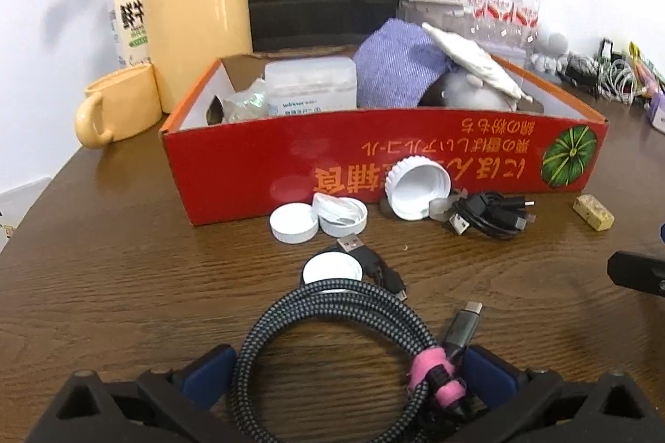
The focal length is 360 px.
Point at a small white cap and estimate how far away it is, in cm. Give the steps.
Location: (292, 222)
Opposite edges: (271, 229), (317, 217)
Size in pixels = √((317 − 271)² + (229 − 217)²) = 48 px
Real size ≈ 2.9 cm
Depth = focal length × real size ÷ size in pixels = 360 × 2.9 ÷ 48 = 21.8 cm
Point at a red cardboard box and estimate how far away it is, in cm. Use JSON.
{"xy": [239, 170], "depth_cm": 20.0}
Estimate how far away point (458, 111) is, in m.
0.195
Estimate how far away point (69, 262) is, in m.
0.203
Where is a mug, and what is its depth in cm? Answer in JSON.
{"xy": [126, 95], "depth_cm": 32.4}
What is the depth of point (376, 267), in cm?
19.3
